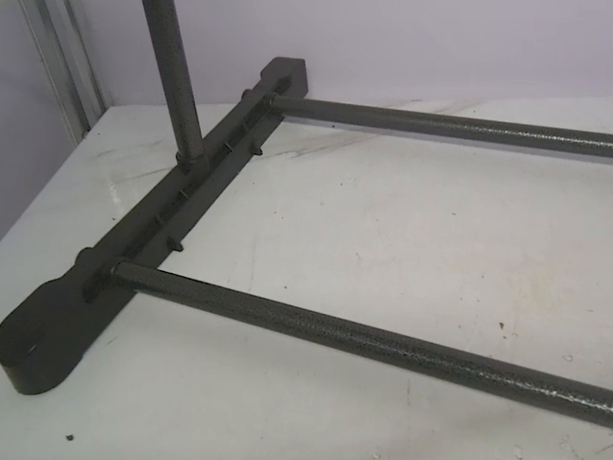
Question: Depth reading at the black garment rack at 49,338 in m?
Answer: I'd estimate 0.228 meters.

Question: Quick one: the spot at 84,45 or the spot at 241,215, which is farther out from the camera?
Answer: The spot at 84,45, by depth.

Question: Guess how far the spot at 241,170 is from the lens. [m]
Answer: Depth: 0.361 meters.

Question: Are the camera and the spot at 239,217 separated by more than 0.1 meters?
Answer: yep

Question: Identify whichever of the spot at 570,156 and the spot at 147,246 lies farther from the camera.
Answer: Farther: the spot at 570,156

Question: Estimate, in the real 3D scene, the distance from the spot at 241,215 to the spot at 570,156. [m]
Answer: My estimate is 0.209 meters.

